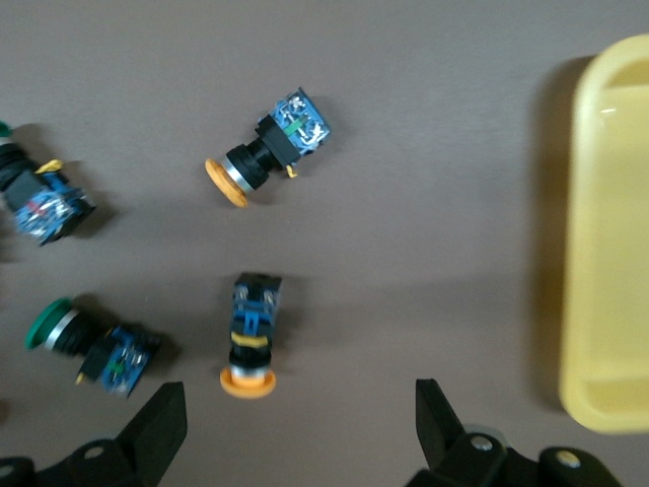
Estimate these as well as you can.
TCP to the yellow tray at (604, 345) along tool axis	13cm
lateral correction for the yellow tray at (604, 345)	right
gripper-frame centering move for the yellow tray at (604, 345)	right 22cm / down 3cm
